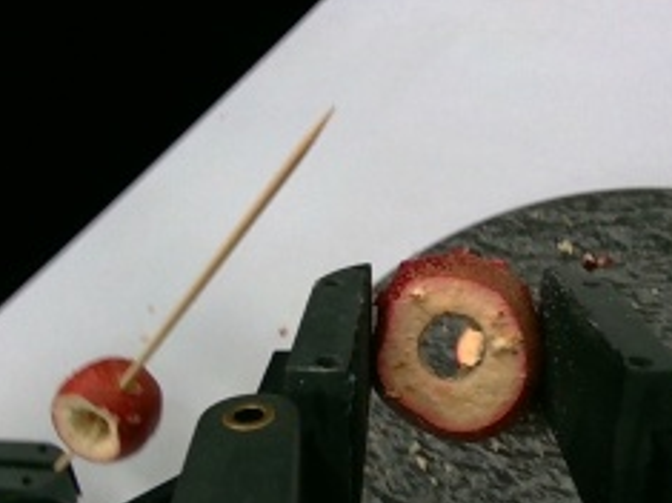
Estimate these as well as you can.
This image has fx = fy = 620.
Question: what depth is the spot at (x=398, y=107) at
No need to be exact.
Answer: Around 37 cm.

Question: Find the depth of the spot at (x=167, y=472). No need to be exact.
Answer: Around 27 cm.

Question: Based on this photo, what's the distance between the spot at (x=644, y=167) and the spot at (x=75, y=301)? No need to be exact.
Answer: Around 35 cm.

